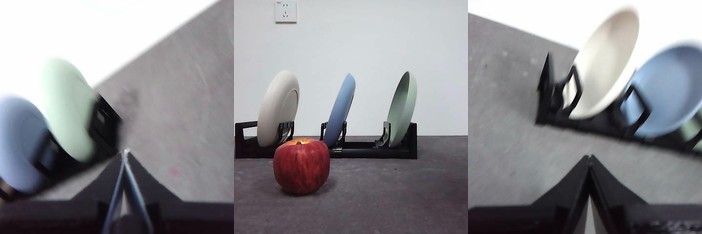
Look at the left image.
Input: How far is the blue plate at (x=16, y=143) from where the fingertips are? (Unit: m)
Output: Approx. 0.364 m
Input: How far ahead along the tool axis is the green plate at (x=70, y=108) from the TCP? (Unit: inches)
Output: Approx. 8.9 in
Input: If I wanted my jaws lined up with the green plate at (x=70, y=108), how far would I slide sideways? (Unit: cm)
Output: 9.0 cm left
